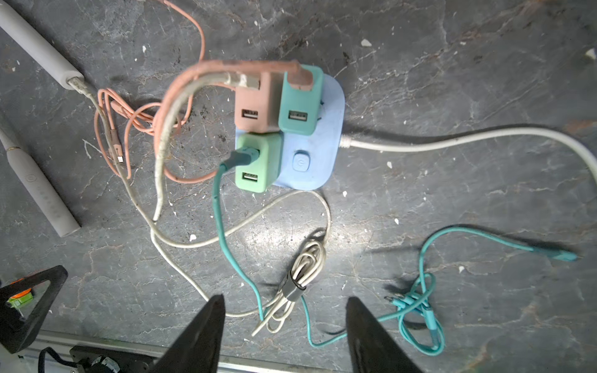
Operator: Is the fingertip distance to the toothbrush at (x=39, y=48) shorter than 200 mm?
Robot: no
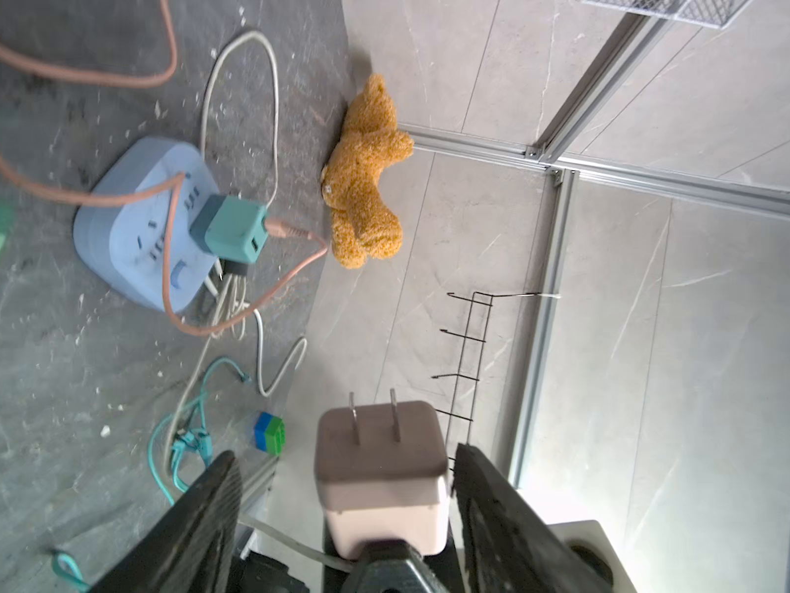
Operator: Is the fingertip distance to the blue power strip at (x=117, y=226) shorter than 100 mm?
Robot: no
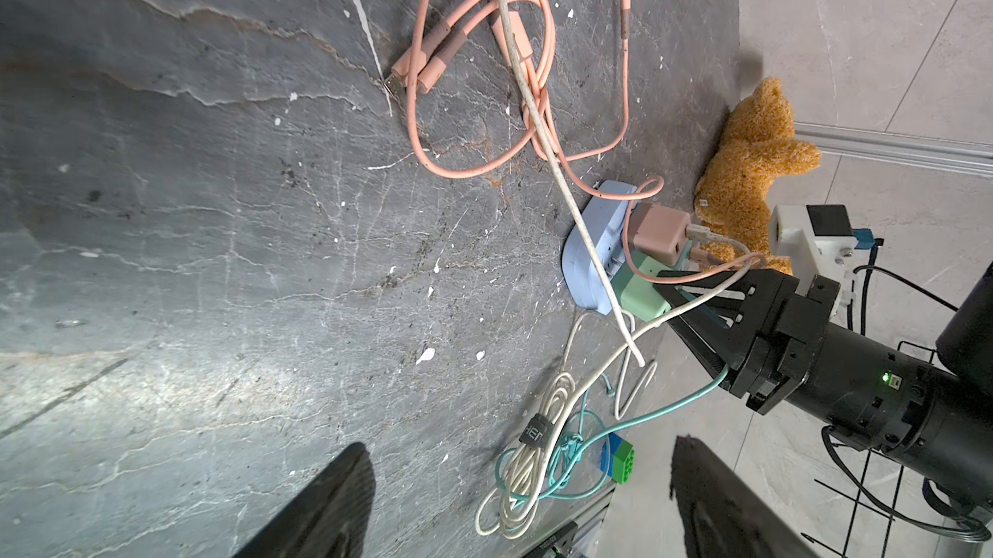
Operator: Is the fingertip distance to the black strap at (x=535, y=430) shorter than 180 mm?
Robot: no
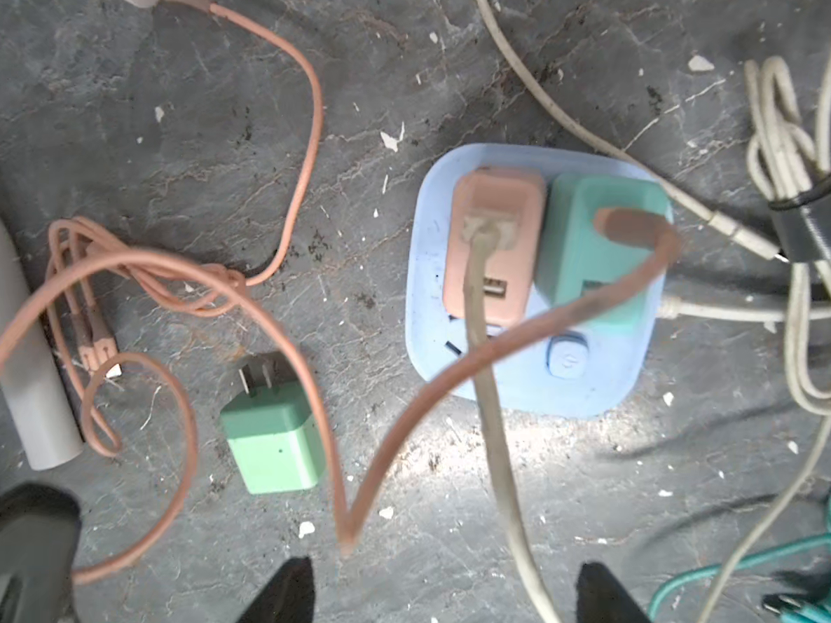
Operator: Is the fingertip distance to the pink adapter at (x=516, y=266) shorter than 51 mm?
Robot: no
